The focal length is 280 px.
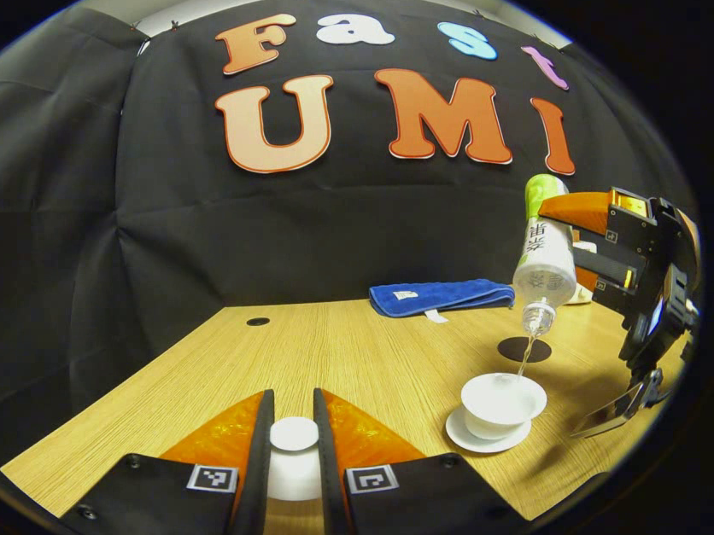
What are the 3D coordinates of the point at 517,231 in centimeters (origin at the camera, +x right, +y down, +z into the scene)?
(49.2, -12.3, 71.8)

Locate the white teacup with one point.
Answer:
(501, 403)

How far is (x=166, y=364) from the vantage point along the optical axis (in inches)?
13.36

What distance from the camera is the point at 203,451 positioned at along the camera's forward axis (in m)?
0.068

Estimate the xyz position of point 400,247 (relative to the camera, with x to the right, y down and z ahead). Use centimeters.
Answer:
(11.6, -6.1, 72.1)

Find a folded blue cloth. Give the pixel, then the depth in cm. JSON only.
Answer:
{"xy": [440, 295], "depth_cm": 65.9}

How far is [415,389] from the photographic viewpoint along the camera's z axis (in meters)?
0.321

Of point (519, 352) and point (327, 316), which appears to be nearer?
point (519, 352)

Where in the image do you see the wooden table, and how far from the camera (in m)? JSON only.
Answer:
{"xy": [290, 351], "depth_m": 0.438}

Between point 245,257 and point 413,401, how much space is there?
567 millimetres

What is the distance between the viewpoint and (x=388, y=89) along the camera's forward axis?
1.958 feet

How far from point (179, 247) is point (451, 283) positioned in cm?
75.2

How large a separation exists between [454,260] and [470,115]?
0.485 meters

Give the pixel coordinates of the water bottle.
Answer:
(546, 257)

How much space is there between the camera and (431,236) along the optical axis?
72.2 centimetres

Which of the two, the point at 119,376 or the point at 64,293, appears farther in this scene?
the point at 119,376

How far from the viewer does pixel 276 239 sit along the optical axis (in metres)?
0.669

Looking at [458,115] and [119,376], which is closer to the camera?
[119,376]

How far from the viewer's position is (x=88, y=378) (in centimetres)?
35.2

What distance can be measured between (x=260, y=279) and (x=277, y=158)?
0.368m

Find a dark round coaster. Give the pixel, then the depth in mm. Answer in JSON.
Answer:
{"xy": [509, 349], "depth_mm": 398}

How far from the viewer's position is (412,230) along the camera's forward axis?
71.2 cm
